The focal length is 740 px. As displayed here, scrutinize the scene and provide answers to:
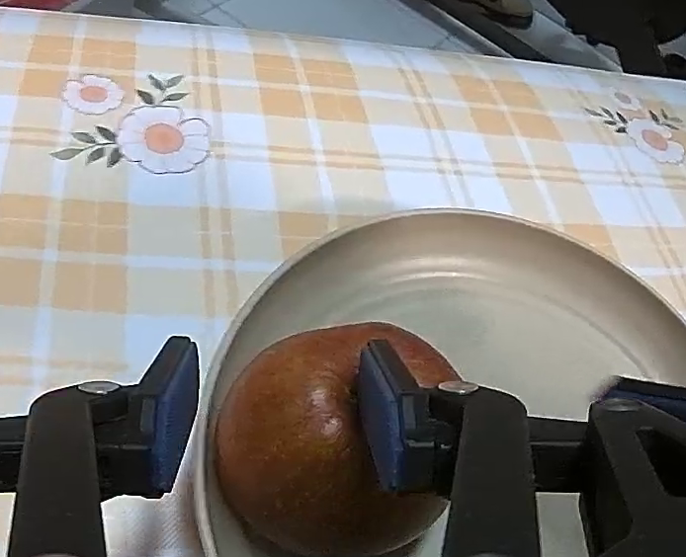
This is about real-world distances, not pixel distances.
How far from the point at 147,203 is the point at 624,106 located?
283 millimetres

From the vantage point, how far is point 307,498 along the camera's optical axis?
15.5 cm

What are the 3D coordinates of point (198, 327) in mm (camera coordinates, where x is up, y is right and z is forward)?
(-17, -48, 241)

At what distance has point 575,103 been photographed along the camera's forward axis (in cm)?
38.7

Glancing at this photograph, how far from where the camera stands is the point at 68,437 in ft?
0.296

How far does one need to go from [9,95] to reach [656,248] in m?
0.299

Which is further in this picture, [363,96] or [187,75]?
[363,96]

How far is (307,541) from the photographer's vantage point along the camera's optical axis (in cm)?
15.9

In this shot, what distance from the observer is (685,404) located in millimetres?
174

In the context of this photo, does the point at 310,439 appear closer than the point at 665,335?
Yes

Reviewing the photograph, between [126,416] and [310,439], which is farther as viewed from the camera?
[310,439]

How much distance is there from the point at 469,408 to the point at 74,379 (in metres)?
0.149

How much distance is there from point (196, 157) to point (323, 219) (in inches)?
2.22

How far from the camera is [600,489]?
0.090 meters

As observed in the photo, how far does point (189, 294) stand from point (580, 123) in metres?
0.237

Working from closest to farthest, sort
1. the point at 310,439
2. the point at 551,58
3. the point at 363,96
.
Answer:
the point at 310,439
the point at 363,96
the point at 551,58

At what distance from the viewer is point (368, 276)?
251mm

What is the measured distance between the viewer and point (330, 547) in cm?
15.9

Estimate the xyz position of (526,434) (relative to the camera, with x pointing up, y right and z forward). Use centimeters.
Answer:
(-2.1, 2.5, 9.6)

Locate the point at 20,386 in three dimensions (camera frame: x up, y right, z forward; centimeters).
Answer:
(-3.5, -9.7, 20.9)

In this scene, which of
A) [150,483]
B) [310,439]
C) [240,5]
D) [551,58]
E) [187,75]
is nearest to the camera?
[150,483]

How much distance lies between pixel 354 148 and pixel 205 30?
105 mm

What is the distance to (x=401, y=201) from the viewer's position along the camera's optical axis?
0.993 feet
